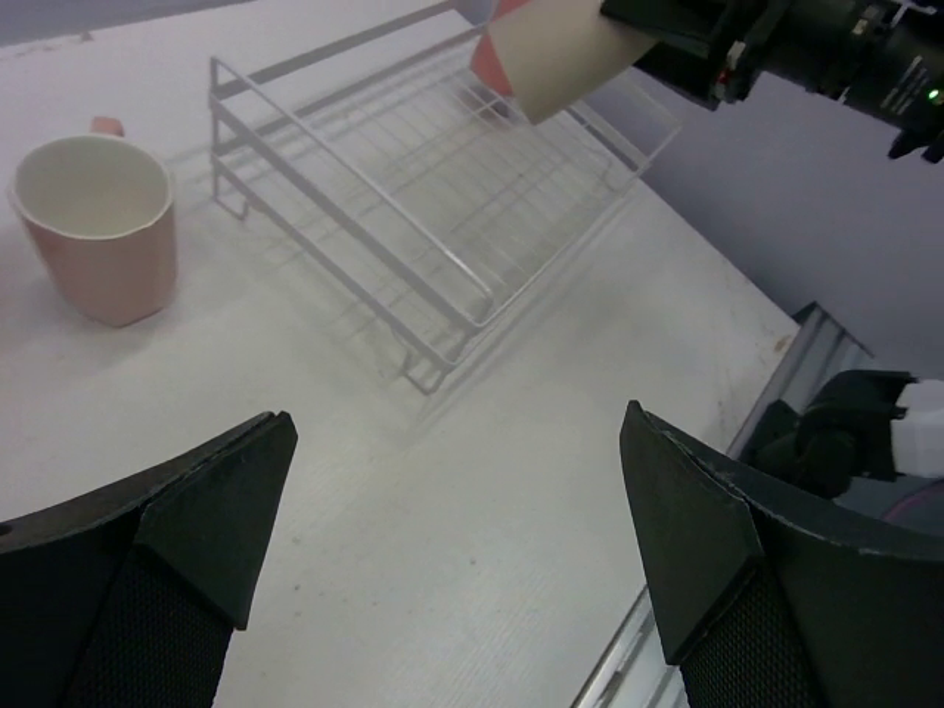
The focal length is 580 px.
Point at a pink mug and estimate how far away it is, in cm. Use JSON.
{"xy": [90, 195], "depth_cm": 36.2}
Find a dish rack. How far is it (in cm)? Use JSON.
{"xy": [410, 177], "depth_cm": 58.8}
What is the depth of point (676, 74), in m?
0.400
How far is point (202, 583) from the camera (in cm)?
10.4
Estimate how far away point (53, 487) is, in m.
0.347
